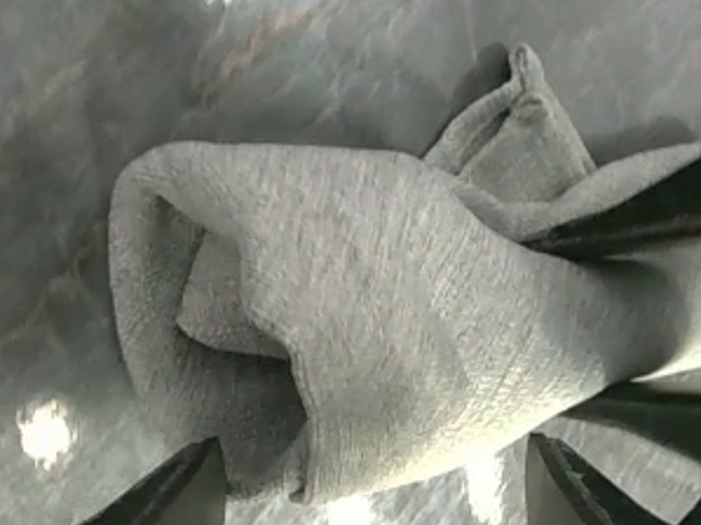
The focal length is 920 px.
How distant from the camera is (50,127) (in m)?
0.149

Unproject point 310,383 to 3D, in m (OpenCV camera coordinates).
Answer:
(-0.006, 0.020, 0.149)

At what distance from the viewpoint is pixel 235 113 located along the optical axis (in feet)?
0.569

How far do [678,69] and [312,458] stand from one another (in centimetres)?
19.5

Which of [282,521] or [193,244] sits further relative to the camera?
[282,521]

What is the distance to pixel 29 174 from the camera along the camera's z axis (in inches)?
5.82

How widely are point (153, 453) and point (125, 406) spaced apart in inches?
0.50

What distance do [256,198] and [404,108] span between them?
0.062m

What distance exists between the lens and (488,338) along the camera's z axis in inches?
6.77

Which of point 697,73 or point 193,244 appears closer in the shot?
point 193,244

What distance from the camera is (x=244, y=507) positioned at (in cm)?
19.6

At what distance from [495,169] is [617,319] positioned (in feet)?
0.160

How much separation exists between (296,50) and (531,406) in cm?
8.3

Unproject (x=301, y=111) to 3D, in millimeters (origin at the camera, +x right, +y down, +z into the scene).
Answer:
(-10, -29, 184)

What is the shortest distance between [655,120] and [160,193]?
7.08 inches

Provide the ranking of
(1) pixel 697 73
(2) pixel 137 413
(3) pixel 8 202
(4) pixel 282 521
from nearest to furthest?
1. (3) pixel 8 202
2. (2) pixel 137 413
3. (4) pixel 282 521
4. (1) pixel 697 73

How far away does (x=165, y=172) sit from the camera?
0.154 metres

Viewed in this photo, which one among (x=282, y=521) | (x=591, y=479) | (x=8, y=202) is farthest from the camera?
(x=282, y=521)

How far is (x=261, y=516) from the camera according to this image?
0.200 m

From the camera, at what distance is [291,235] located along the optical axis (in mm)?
154

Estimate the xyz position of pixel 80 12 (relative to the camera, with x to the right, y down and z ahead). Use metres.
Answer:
(-0.042, -0.039, 0.149)

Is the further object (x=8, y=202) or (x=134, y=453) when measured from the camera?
(x=134, y=453)

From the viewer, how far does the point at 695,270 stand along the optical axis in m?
0.226
